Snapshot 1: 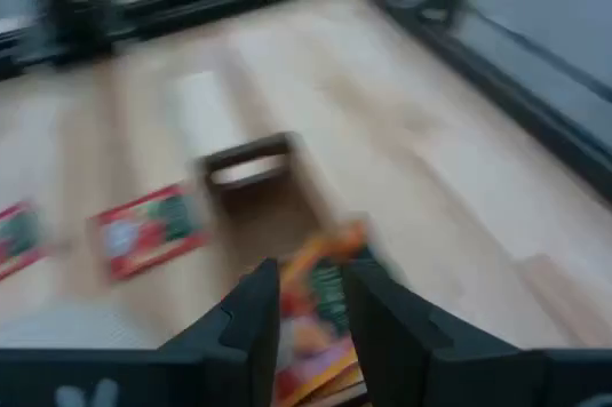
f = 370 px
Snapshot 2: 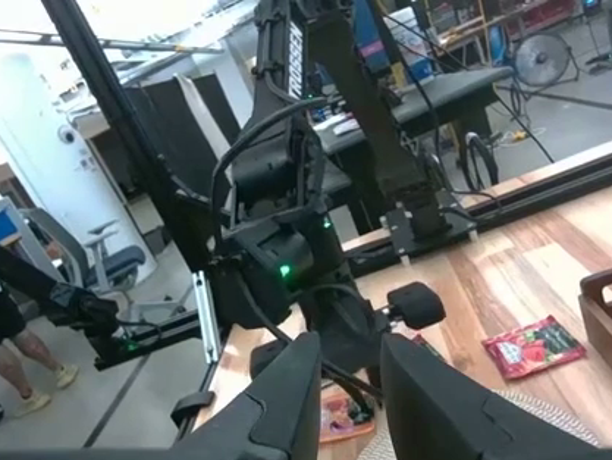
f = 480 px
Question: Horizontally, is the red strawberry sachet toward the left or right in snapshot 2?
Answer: right

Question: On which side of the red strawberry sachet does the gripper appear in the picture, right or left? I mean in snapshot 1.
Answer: right

